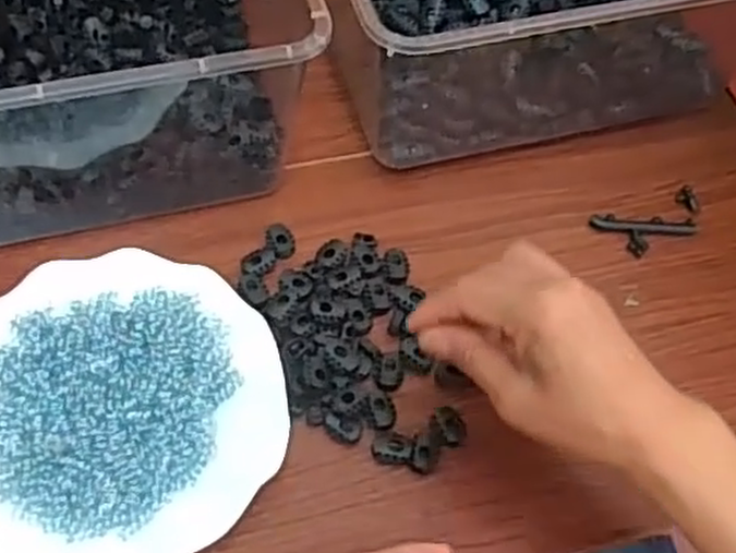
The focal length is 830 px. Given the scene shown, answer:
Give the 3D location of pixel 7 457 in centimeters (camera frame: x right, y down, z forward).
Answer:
(-18.6, 9.3, 41.8)

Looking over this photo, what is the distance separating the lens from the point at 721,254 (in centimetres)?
54.8

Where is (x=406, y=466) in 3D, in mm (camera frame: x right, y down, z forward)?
(21, 105, 460)

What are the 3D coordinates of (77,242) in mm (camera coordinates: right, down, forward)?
(-187, -22, 524)

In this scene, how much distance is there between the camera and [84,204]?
19.62 inches

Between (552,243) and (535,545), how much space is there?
0.633ft

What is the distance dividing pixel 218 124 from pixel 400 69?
0.136m

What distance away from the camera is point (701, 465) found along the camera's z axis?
1.244ft

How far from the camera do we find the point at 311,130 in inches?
22.41

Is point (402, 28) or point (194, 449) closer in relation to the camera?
point (194, 449)

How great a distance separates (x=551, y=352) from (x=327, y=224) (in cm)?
20.2

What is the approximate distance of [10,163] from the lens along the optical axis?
1.644 ft

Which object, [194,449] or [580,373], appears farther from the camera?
[194,449]

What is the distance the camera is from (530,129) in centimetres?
56.5

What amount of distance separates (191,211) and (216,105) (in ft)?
0.265

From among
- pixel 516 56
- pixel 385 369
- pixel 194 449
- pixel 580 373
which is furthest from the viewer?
pixel 516 56

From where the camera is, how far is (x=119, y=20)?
0.547m

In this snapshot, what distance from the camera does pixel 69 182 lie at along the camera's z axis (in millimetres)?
495

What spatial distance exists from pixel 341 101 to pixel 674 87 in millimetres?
230

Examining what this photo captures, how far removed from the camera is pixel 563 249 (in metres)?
0.541

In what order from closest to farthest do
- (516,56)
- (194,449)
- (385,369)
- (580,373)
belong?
(580,373) < (194,449) < (385,369) < (516,56)

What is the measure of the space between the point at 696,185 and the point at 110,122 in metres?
0.391

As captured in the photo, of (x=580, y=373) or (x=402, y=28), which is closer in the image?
(x=580, y=373)
